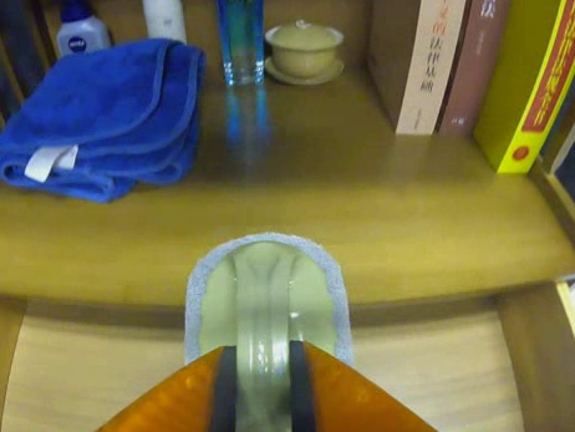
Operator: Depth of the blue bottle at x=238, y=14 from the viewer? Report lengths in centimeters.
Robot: 38.8 cm
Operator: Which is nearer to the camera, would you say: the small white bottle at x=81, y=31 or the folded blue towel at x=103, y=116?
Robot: The folded blue towel
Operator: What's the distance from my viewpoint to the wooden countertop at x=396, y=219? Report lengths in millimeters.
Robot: 299 mm
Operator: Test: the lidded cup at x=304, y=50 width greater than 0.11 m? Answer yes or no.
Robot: No
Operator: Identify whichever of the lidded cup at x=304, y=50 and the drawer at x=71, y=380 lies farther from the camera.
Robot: The lidded cup
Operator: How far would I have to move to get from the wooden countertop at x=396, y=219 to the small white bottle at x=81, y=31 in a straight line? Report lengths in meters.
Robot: 0.400 m
